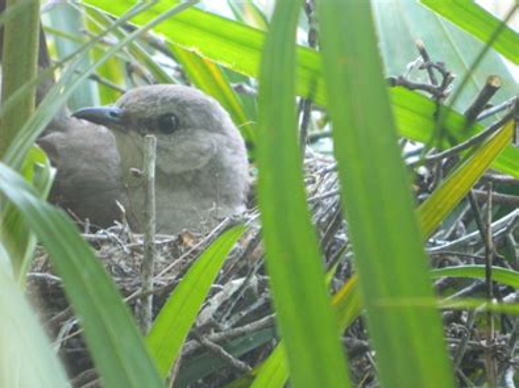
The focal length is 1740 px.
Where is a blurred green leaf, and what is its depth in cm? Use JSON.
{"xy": [215, 88], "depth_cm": 55.3}
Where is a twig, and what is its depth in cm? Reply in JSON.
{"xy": [148, 234], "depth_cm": 40.1}
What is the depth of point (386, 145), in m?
0.26
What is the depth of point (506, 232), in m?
0.44
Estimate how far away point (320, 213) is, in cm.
46.5
